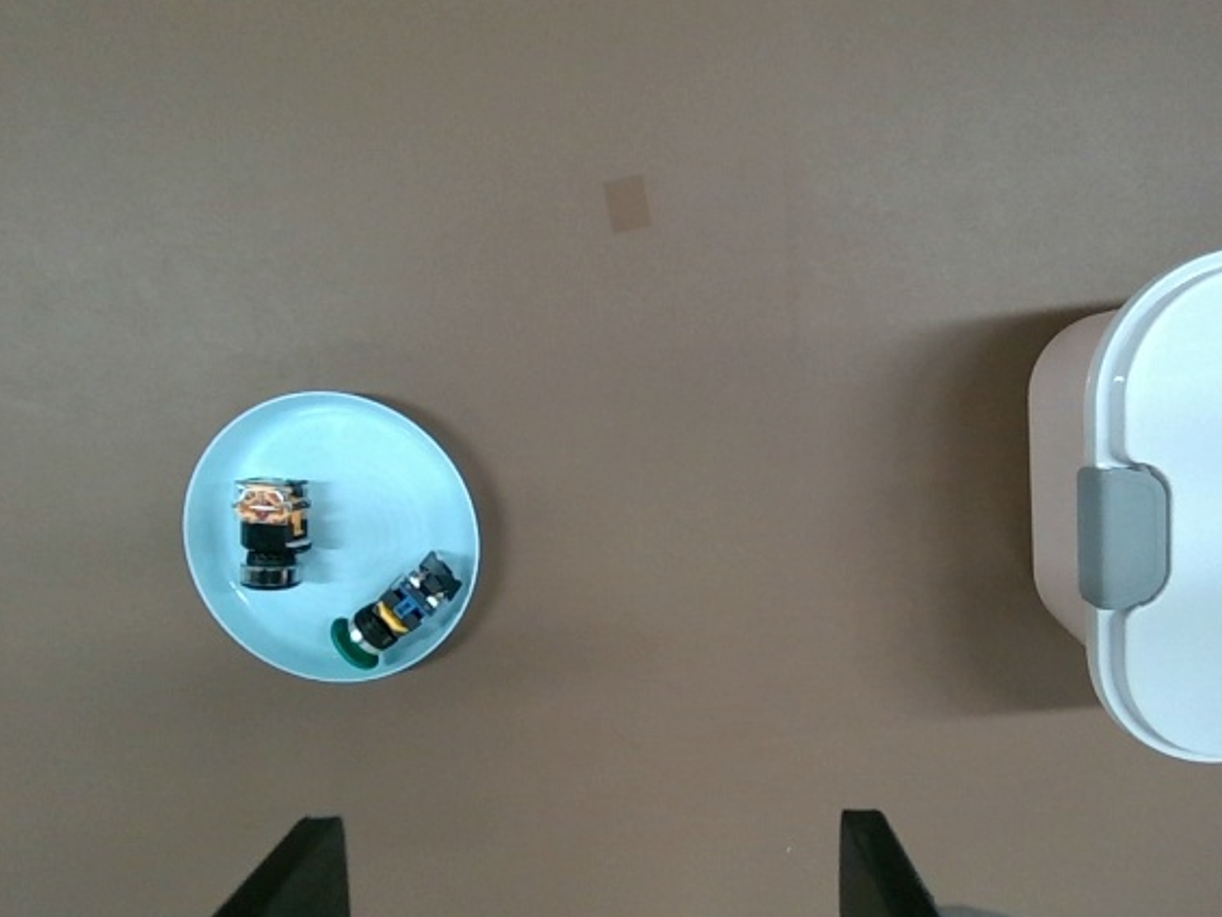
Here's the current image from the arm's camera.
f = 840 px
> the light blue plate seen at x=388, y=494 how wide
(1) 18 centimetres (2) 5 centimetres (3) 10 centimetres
1
